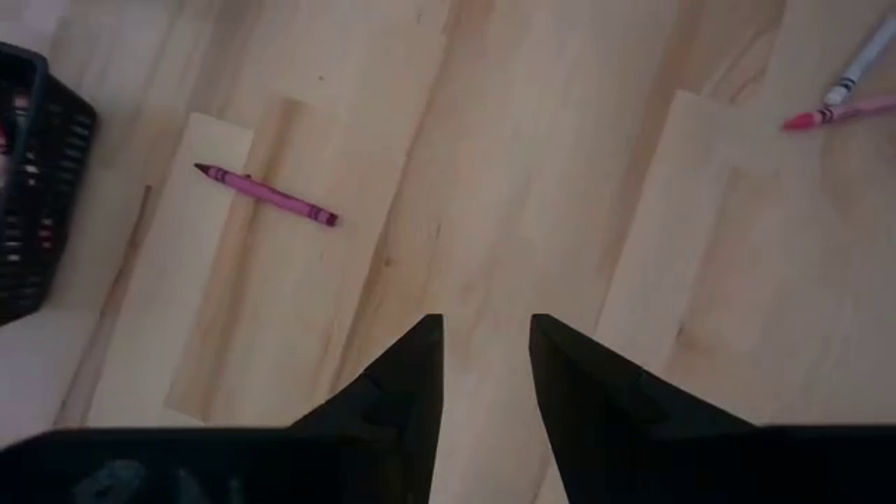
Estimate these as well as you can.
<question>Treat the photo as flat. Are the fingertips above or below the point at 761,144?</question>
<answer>below</answer>
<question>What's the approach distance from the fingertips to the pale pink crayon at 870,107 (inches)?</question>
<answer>7.3</answer>
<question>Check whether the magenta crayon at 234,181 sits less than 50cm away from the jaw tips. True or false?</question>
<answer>true</answer>
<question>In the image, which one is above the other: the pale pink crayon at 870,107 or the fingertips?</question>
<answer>the pale pink crayon at 870,107</answer>
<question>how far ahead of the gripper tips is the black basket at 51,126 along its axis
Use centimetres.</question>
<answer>14.9</answer>
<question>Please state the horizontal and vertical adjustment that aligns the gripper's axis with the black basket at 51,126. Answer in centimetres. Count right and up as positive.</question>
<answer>(-22.2, 3.9)</answer>
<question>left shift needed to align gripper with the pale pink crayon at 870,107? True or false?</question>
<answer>false</answer>
